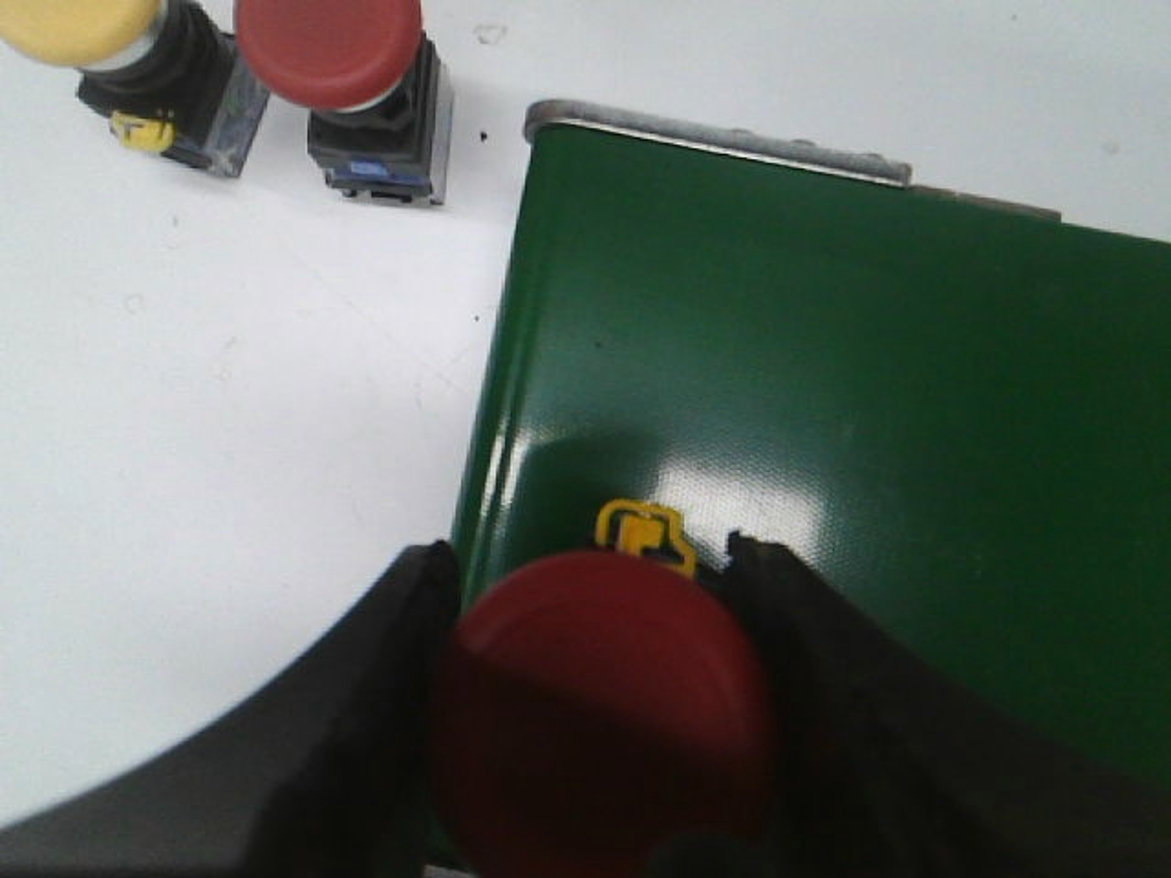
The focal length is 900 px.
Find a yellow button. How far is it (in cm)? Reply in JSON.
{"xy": [55, 32], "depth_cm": 18.7}
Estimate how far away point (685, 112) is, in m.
0.264
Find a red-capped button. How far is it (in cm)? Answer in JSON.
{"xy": [322, 53], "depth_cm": 18.7}
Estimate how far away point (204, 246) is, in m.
0.260
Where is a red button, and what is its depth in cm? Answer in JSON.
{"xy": [604, 723], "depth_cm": 9.1}
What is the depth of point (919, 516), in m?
0.185
